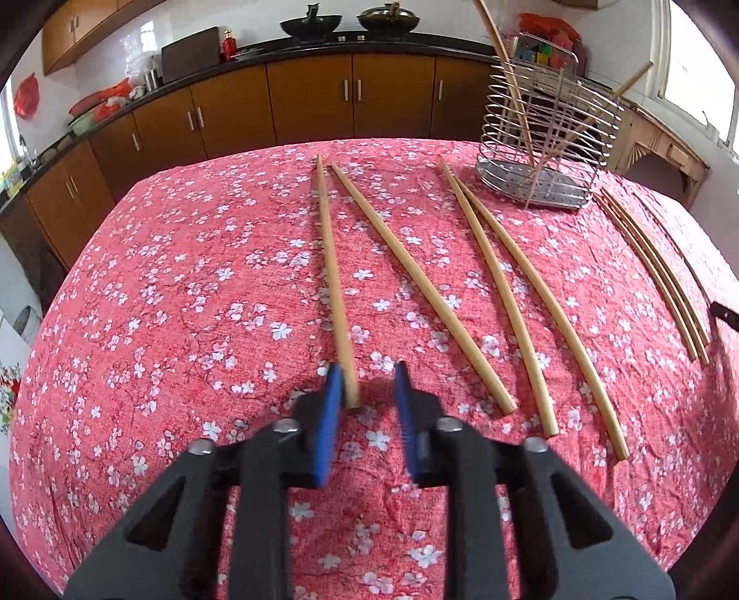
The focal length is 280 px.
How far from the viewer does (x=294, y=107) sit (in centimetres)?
103.7

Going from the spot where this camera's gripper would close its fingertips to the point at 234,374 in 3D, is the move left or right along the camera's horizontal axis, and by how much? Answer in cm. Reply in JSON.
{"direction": "left", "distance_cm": 6.7}

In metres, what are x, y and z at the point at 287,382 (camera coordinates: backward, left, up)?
(-0.126, 0.038, -0.039)

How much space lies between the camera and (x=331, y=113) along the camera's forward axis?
1.09 m

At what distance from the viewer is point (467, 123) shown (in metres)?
1.17

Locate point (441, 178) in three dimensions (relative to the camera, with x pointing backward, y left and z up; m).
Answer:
(-0.251, -0.070, 0.117)

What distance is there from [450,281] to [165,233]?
0.24 metres

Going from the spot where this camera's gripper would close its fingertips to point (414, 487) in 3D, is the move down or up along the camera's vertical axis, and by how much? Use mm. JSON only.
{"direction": "down", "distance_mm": 41}

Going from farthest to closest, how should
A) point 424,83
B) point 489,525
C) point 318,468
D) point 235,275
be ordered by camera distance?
point 424,83 → point 235,275 → point 318,468 → point 489,525

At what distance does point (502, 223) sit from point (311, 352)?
0.18 meters

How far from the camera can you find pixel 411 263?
0.550 ft

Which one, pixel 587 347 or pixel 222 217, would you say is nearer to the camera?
pixel 587 347

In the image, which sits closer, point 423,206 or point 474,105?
point 423,206

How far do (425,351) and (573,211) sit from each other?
238mm

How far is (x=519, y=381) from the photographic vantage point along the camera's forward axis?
0.410 ft

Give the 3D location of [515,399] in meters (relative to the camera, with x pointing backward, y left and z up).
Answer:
(-0.119, -0.071, -0.048)

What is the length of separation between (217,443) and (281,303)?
3.30 inches

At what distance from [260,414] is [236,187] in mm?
226

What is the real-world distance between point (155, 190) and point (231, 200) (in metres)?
0.14

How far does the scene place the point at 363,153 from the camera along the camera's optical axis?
0.939ft

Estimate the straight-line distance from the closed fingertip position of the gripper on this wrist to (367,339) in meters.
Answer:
0.02

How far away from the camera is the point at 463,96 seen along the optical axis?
1051mm

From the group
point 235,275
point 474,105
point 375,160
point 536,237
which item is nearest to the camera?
point 235,275

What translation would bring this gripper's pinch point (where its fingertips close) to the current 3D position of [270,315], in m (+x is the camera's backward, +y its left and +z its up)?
(-0.019, 0.054, 0.026)

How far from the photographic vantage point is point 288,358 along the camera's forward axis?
0.441 ft

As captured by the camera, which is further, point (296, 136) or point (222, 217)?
point (296, 136)

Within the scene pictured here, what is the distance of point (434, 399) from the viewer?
0.09 metres
